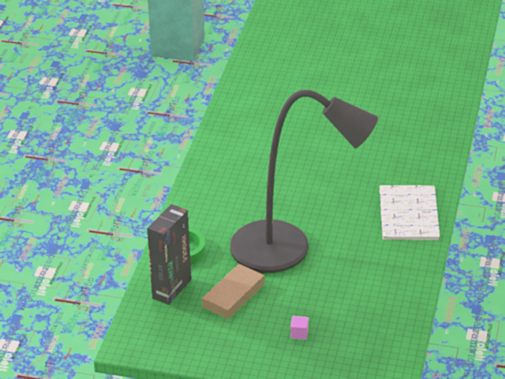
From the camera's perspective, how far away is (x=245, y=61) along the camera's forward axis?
382.5cm

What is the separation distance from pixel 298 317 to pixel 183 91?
92.62 inches

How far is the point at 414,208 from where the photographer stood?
11.011ft

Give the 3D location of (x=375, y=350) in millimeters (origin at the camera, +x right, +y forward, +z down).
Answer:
(234, 3031, 307)

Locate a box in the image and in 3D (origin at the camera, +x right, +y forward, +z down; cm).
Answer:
[233,291], at (-3.8, 313.3, 20.1)

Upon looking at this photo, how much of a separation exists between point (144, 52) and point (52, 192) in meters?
0.815

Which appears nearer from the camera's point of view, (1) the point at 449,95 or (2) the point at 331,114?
(2) the point at 331,114

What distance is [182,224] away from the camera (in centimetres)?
308.9

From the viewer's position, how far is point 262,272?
10.542 ft

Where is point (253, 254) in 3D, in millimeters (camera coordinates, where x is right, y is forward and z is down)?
(2, 3232, 132)

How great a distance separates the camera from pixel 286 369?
2.995 m

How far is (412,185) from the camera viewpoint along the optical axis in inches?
134.48

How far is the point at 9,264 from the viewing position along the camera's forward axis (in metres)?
4.639

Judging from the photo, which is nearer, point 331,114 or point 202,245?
point 331,114

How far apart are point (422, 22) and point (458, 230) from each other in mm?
962

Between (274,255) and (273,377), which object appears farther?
(274,255)

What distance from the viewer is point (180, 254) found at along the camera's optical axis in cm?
312.0

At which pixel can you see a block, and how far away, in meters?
(299,328), 3.043 meters

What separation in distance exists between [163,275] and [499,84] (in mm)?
2494
